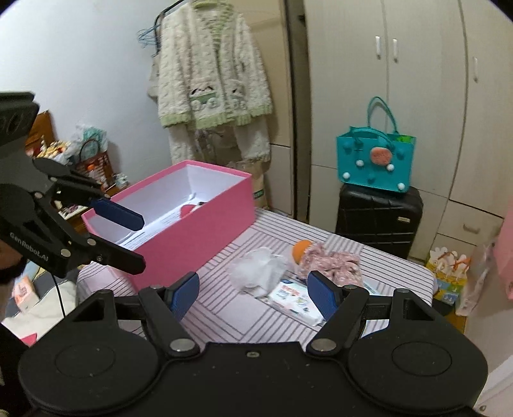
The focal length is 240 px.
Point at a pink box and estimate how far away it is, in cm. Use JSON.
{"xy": [199, 231], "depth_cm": 37.9}
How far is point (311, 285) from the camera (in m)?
0.130
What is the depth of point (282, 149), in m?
1.327
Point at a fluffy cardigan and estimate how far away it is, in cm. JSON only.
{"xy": [212, 71], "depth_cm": 89.3}
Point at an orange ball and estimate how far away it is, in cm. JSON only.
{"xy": [301, 249], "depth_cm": 38.3}
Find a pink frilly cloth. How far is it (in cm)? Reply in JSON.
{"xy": [333, 263], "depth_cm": 32.5}
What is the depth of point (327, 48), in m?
0.780
